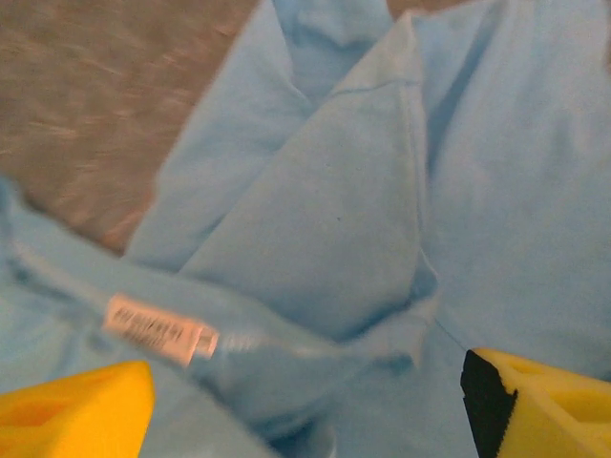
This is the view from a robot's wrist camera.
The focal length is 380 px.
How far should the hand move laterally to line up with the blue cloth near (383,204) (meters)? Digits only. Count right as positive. 0.032
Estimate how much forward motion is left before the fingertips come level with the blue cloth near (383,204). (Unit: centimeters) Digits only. 7.9
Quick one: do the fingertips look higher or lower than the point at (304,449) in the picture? higher
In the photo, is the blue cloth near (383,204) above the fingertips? yes
